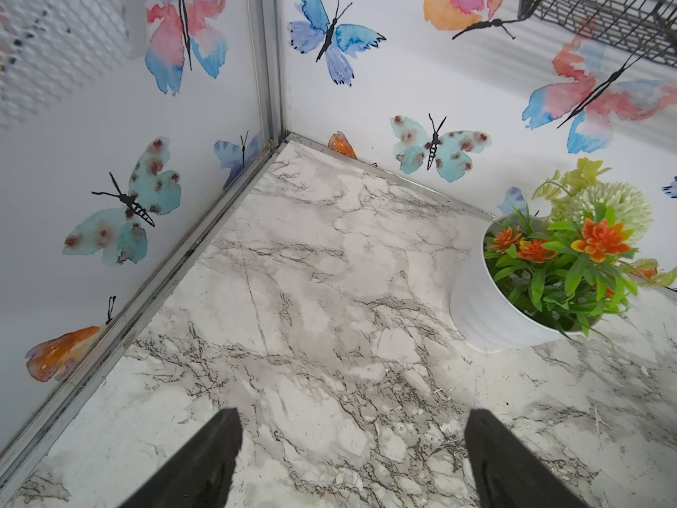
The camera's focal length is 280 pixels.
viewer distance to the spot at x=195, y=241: 0.397 metres
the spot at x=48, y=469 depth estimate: 0.254 metres
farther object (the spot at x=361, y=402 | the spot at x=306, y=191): the spot at x=306, y=191
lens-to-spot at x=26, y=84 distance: 0.221 metres
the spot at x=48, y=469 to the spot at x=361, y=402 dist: 0.282 metres
